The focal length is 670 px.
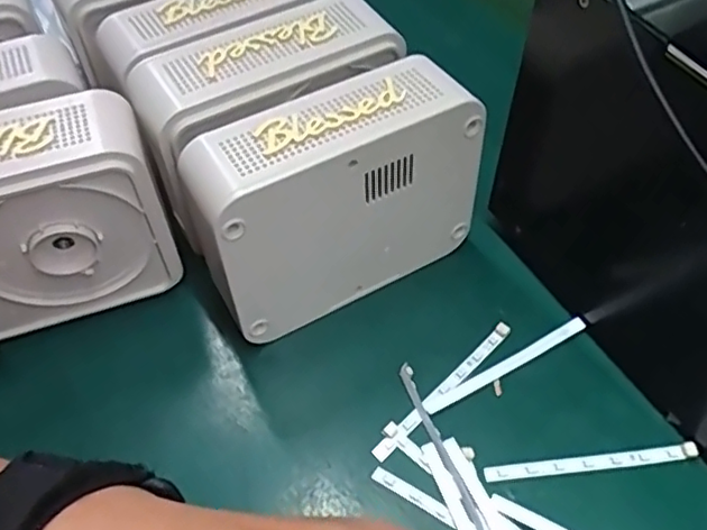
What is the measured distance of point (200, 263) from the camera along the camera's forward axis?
0.331m

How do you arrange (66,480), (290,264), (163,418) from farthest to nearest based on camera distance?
(163,418), (290,264), (66,480)

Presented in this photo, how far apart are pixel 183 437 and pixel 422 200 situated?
0.514 feet

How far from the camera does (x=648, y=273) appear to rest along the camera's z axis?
13.20 inches

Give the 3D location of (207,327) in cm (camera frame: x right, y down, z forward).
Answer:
(-7.2, 3.1, 32.8)

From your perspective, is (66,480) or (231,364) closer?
(66,480)

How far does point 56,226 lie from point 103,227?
1.9 centimetres

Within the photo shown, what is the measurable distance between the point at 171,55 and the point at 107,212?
0.074 meters

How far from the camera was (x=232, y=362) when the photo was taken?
0.313 meters

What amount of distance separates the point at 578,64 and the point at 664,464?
0.184 metres

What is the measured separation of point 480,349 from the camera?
313mm

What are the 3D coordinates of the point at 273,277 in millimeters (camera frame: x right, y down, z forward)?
(-34, 6, 287)

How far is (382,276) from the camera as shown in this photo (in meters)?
0.332

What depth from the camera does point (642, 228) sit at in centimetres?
34.1

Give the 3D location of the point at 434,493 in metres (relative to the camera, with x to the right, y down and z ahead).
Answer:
(0.033, 0.093, 0.273)

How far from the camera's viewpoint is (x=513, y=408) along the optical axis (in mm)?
296

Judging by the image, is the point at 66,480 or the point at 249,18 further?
the point at 249,18

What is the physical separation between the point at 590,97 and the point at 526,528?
201 millimetres

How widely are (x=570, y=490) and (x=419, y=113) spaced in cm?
16.5

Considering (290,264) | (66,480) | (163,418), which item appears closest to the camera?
(66,480)

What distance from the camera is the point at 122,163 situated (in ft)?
0.870

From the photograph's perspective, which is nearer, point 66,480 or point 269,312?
point 66,480

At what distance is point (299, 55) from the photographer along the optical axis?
0.296 metres
